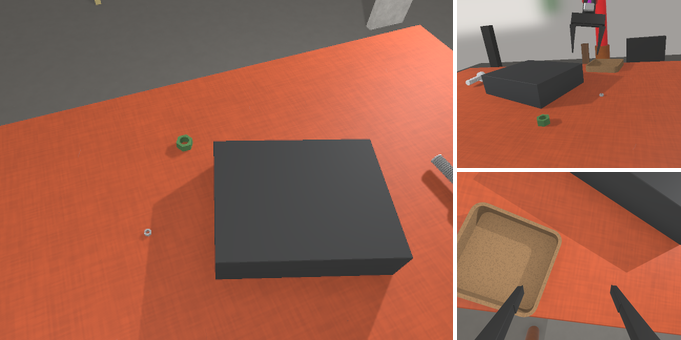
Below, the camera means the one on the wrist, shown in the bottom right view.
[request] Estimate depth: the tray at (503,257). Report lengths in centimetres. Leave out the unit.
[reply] 20.1
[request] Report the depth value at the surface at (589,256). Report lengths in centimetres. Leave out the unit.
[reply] 22.7
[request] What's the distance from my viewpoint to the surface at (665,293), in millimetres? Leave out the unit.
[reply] 243
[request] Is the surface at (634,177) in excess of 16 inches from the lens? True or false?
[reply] False
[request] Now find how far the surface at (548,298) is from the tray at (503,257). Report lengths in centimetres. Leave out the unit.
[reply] 8.6
